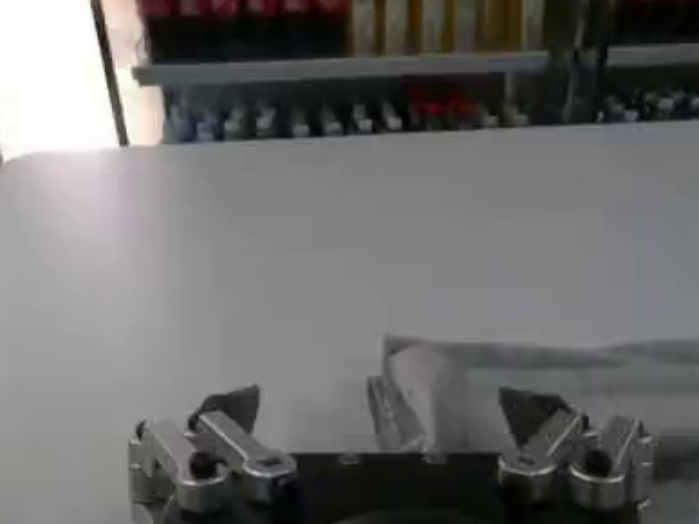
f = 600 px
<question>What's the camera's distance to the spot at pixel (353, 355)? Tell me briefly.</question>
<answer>About 29.0 cm.</answer>
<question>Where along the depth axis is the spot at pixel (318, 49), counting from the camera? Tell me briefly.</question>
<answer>127.0 cm.</answer>
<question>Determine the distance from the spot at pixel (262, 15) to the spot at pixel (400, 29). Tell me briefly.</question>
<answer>Around 28.9 cm.</answer>
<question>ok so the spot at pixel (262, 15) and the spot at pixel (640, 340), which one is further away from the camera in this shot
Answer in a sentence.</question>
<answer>That would be the spot at pixel (262, 15).</answer>
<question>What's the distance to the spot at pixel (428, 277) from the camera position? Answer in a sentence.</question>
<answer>It's 35.2 cm away.</answer>
